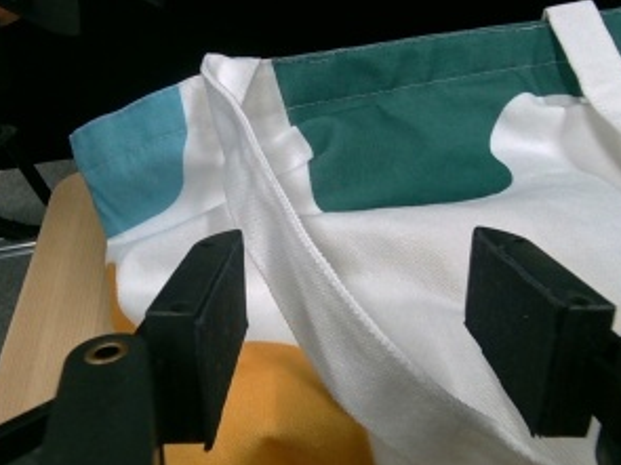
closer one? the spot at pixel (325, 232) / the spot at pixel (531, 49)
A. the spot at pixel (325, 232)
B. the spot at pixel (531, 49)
A.

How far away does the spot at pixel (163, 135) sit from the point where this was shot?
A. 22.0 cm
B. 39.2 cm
A.

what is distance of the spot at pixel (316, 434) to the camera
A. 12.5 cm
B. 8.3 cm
A.

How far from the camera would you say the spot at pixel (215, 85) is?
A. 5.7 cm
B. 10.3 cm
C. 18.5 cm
C.

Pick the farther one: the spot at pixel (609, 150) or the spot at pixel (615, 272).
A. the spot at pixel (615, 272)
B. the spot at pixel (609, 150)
B.

